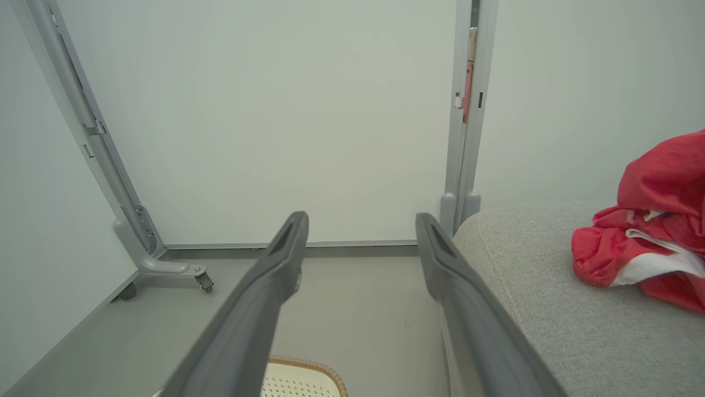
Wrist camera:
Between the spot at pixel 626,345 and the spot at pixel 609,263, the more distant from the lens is the spot at pixel 609,263.
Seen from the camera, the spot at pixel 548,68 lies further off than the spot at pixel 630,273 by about 36 centimetres.
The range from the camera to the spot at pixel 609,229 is 27 centimetres.
